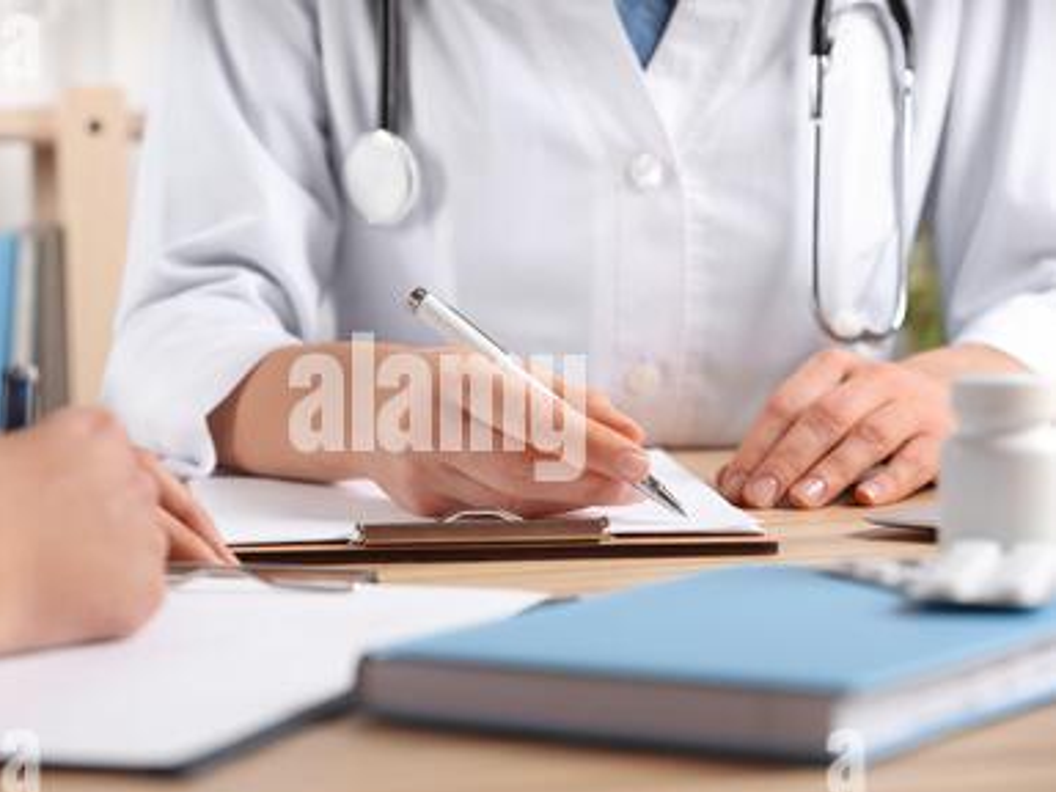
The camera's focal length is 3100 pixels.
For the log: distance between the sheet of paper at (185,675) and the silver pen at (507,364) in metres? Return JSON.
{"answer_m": 0.36}
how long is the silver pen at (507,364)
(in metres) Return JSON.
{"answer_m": 0.16}
